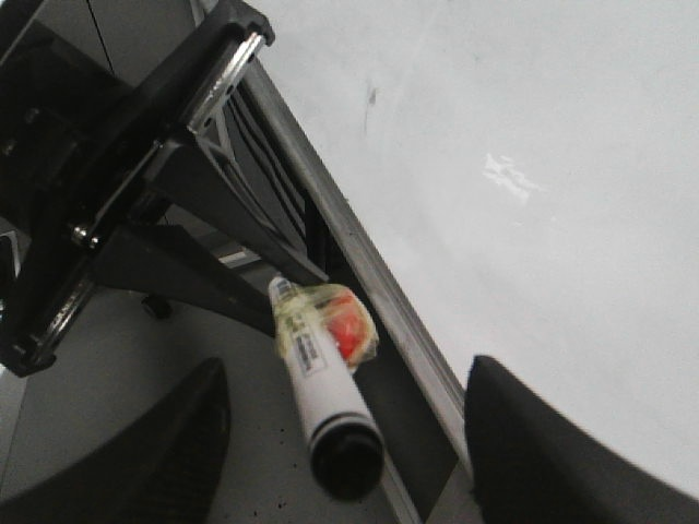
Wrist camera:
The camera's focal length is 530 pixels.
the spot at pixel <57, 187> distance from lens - 169 mm.
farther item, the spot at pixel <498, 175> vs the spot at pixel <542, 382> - The spot at pixel <498, 175>.
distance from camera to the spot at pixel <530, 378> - 241 mm.
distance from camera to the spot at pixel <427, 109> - 315 mm.
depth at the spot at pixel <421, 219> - 302 mm.
